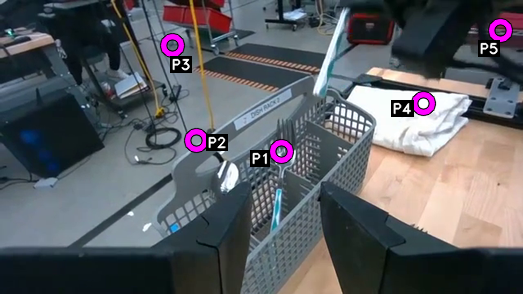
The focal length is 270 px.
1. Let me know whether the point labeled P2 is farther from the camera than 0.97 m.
Yes.
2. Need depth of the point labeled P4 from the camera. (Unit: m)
Approx. 0.61 m.
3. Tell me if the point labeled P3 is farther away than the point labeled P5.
Yes.
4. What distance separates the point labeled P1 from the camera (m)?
Approx. 0.35 m.
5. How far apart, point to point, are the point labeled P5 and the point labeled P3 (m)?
Approx. 3.82 m.
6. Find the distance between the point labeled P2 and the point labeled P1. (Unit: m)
Approx. 1.77 m.
